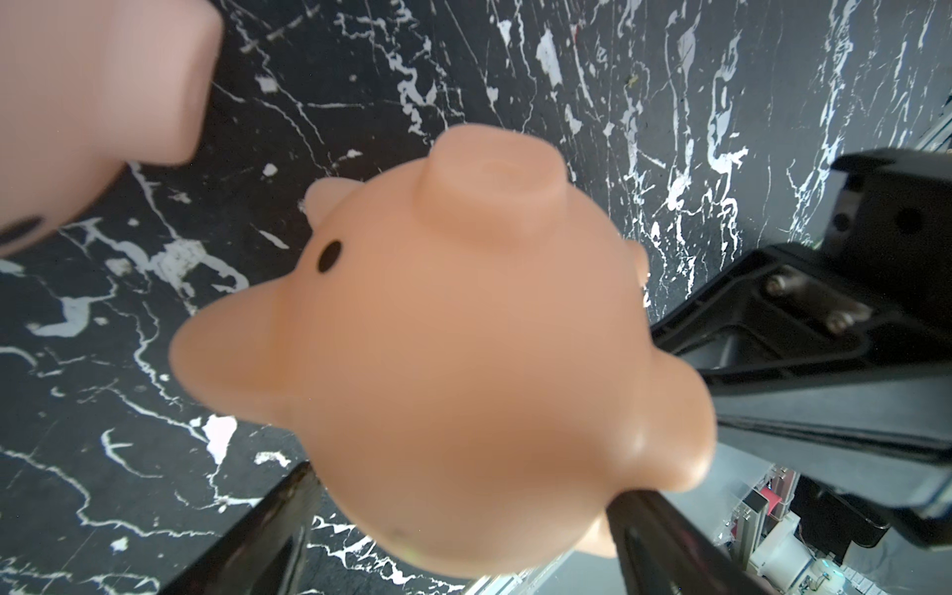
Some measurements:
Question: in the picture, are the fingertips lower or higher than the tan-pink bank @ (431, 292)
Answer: lower

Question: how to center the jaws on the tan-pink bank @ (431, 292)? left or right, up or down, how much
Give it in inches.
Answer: 0.2 inches to the left; 2.4 inches up

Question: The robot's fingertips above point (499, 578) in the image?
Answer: yes

